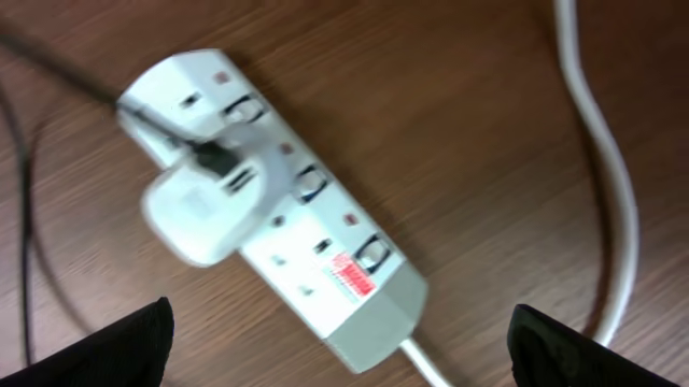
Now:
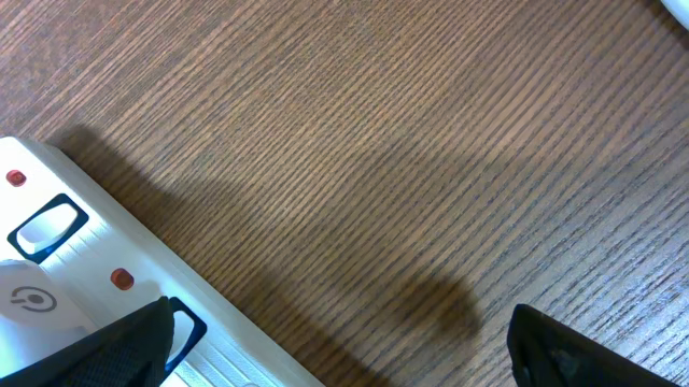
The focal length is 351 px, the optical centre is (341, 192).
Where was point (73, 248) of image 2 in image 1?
[253, 128]
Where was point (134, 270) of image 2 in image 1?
[288, 147]
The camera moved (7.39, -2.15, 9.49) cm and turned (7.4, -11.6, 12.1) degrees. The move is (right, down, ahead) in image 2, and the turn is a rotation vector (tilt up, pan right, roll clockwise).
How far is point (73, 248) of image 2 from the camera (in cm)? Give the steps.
Same point in image 1: (253, 128)
Lens distortion: small
With the camera's turn undone = (253, 128) rotated by (-7.4, 11.6, -12.1) degrees = (320, 187)
Shift in x = 320 - 73 = 247 px
Pixels from centre = 320 - 341 = -21 px
Depth = (focal length * move right - pixels from centre * move ahead) / shift = (351 * 7.39 - (-21) * 9.49) / 247 = (2593.89 - (-199.29)) / 247 = 2793.18 / 247 = 11.3 cm
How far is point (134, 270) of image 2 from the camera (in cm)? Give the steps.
Same point in image 1: (288, 147)
Lens distortion: small
With the camera's turn undone = (288, 147) rotated by (-7.4, 11.6, -12.1) degrees = (356, 197)
Shift in x = 356 - 134 = 222 px
Pixels from centre = 356 - 341 = 15 px
Depth = (focal length * move right - pixels from centre * move ahead) / shift = (351 * 7.39 - 15 * 9.49) / 222 = (2593.89 - 142.35) / 222 = 2451.54 / 222 = 11.0 cm
